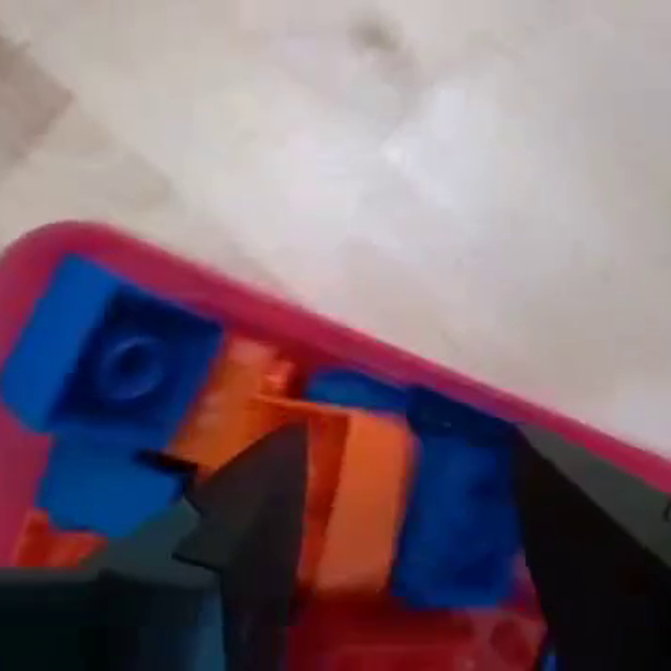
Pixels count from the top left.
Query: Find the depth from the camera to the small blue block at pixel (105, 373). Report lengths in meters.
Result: Roughly 0.115 m.
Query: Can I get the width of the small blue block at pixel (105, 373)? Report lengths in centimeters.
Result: I'd estimate 3.4 cm.
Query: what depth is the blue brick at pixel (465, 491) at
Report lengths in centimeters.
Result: It's roughly 11.8 cm from the lens.
